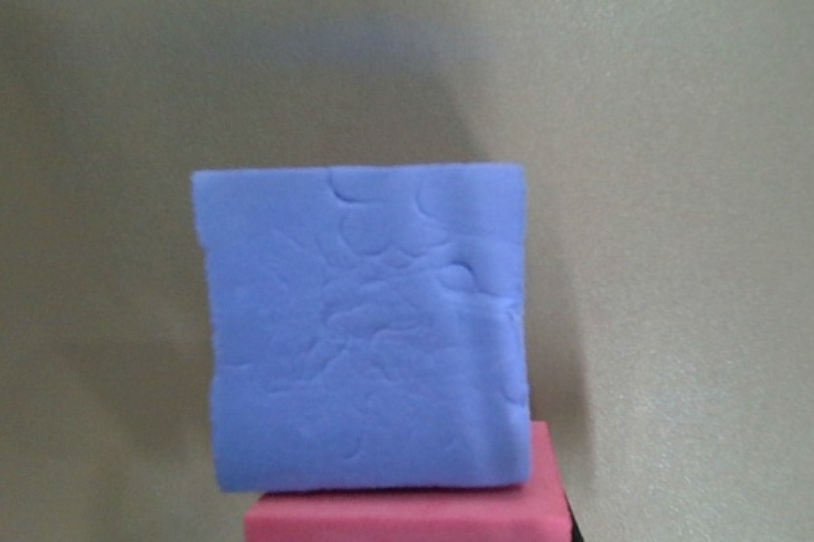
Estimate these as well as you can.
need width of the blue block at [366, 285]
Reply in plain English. The blue block at [366, 285] measures 5.6 cm across.
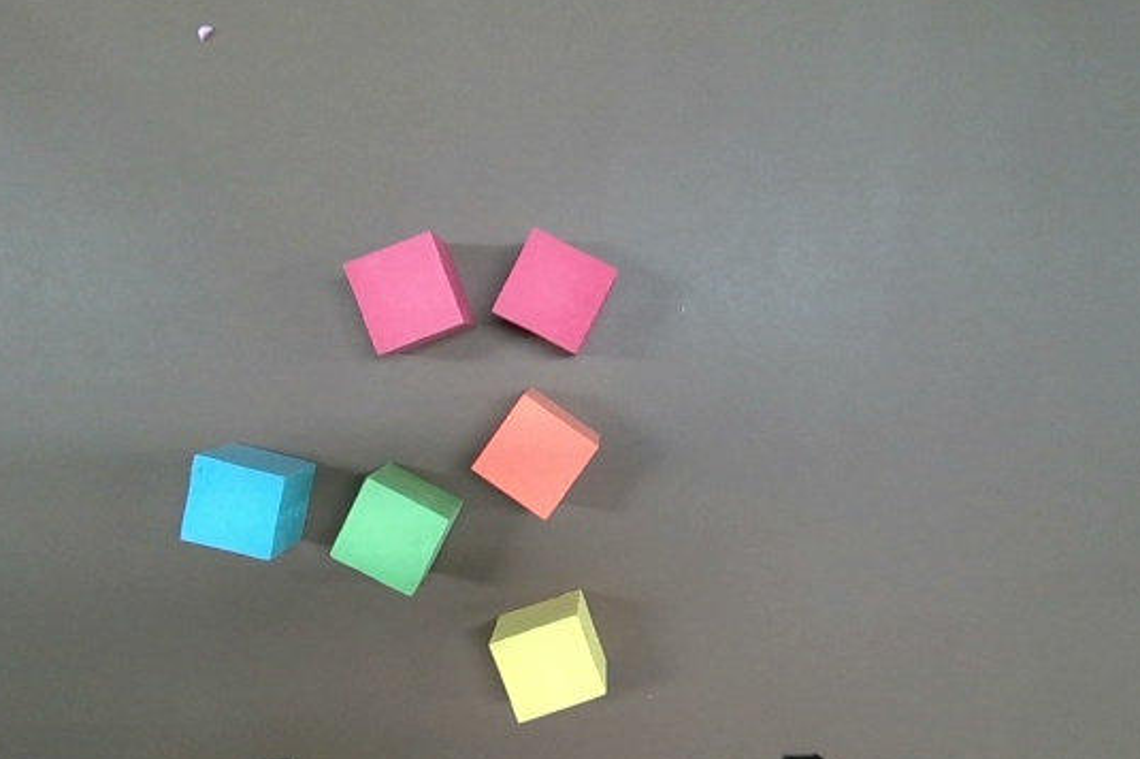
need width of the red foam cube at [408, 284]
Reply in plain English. The red foam cube at [408, 284] measures 6.5 cm across.
